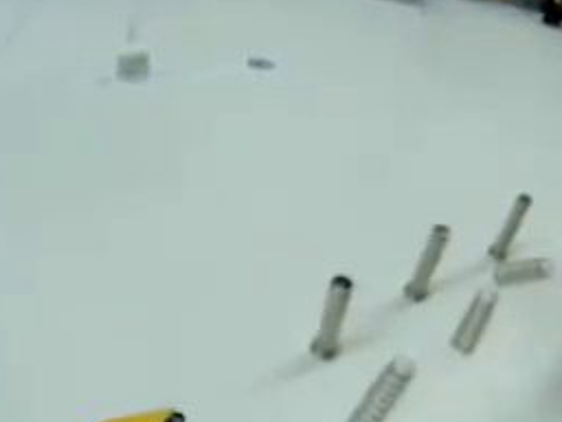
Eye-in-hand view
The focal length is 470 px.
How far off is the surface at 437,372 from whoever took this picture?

25.6 cm.

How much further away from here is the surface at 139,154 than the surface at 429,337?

11.9 cm.

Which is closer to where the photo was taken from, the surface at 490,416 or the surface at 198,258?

The surface at 490,416.

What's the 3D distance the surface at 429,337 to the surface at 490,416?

6.5 cm.

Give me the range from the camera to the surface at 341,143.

45.2 cm.

